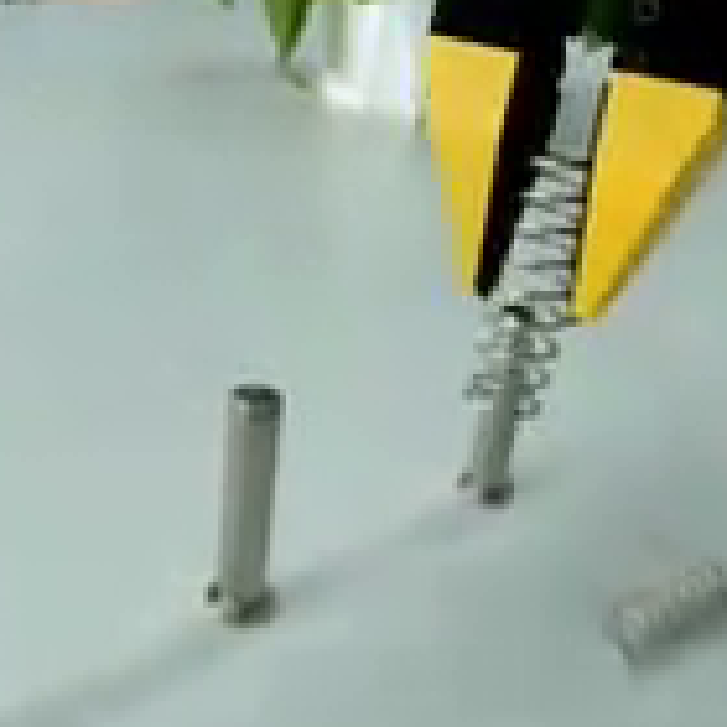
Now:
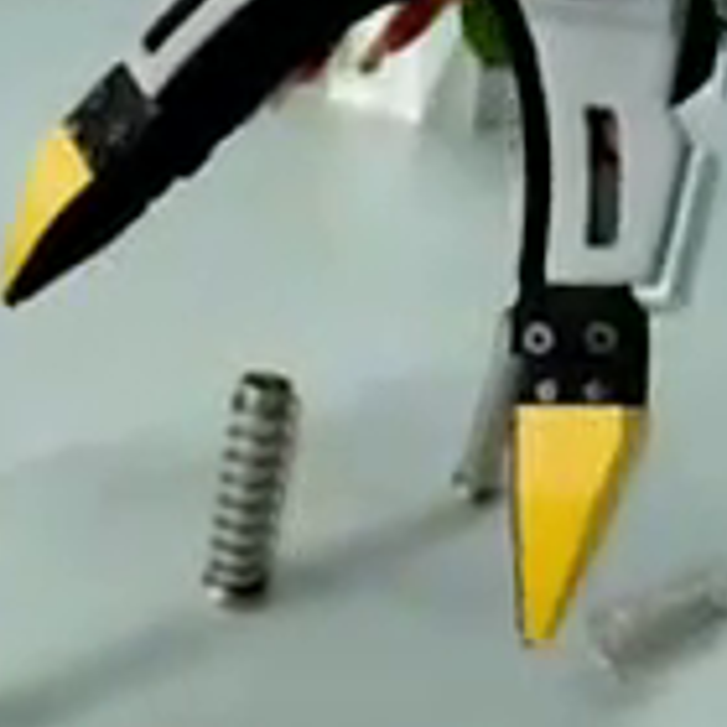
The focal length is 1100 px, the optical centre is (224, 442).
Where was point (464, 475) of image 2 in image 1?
[471, 477]
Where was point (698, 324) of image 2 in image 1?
[699, 303]
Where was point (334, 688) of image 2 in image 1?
[345, 699]
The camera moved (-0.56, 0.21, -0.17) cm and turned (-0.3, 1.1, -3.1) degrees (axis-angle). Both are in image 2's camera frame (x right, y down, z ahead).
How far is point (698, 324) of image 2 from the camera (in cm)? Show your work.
In image 1: (699, 303)
Lens distortion: too large to triangulate
Estimated depth ≈ 47.2 cm
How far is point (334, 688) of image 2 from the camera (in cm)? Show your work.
In image 1: (345, 699)
Lens distortion: too large to triangulate
Estimated depth ≈ 24.1 cm
